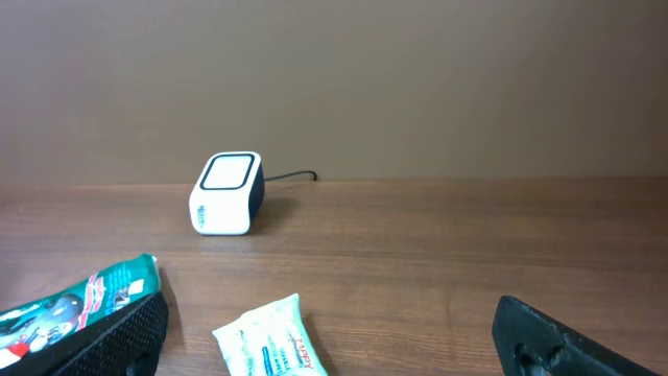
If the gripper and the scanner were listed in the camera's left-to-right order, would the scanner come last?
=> no
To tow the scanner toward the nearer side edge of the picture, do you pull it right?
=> no
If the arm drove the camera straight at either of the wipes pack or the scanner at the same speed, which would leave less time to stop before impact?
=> the wipes pack
